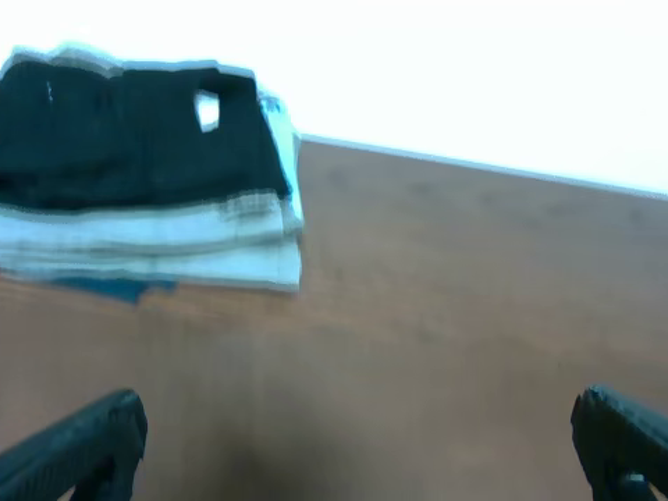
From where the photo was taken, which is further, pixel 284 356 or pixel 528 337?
pixel 528 337

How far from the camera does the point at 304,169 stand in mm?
562

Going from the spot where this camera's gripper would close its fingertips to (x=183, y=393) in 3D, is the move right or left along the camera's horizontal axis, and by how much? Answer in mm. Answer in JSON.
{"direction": "left", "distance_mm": 105}

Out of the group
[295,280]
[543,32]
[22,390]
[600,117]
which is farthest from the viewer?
[600,117]

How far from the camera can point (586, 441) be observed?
8.7 centimetres

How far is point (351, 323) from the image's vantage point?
0.379 meters

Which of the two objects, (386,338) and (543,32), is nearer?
(386,338)

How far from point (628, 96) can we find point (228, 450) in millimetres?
661

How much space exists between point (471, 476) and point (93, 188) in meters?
0.337

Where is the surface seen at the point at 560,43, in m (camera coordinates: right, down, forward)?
(0.289, -0.264, 0.557)

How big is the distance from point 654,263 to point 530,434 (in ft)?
1.161

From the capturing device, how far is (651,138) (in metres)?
0.639

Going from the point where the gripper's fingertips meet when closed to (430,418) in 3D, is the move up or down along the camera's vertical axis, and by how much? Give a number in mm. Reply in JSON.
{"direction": "down", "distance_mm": 87}

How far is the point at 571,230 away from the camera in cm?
56.4

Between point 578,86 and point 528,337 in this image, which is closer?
point 528,337

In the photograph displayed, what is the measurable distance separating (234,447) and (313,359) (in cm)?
8.6

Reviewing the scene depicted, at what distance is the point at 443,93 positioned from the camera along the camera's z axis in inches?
23.59

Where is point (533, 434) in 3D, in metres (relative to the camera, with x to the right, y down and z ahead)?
(0.148, 0.137, 0.324)

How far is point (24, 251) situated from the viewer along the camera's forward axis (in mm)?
345

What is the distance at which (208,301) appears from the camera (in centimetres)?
37.2

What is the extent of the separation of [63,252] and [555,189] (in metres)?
0.614

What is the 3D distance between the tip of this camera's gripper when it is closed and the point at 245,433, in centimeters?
22.3

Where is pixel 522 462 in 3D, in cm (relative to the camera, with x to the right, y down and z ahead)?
(13.2, 14.8, 30.6)

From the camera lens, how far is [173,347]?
1.093 feet

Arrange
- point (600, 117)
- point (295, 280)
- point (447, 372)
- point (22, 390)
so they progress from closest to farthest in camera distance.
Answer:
1. point (22, 390)
2. point (447, 372)
3. point (295, 280)
4. point (600, 117)

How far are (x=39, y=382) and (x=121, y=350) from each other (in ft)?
0.163

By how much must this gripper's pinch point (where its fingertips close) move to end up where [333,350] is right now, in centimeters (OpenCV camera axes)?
(-0.5, 4.4, 26.0)
